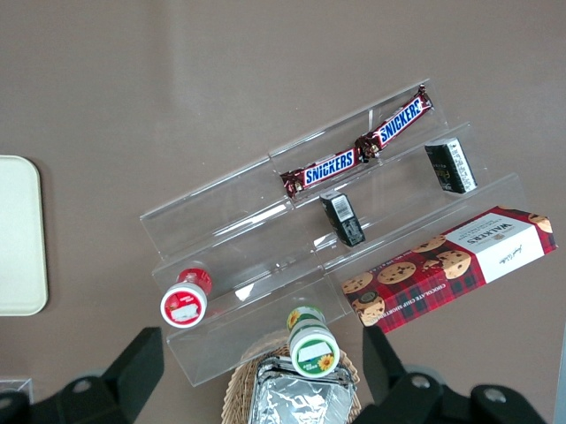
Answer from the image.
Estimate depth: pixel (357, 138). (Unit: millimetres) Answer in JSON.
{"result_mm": 540}
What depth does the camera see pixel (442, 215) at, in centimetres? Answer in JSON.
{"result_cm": 47.8}
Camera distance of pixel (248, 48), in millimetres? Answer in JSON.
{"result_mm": 545}
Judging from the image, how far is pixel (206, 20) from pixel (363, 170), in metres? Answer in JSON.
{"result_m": 0.334}
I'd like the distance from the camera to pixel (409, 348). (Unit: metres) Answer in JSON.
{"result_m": 0.623}
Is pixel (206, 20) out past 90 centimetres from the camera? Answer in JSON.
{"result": false}
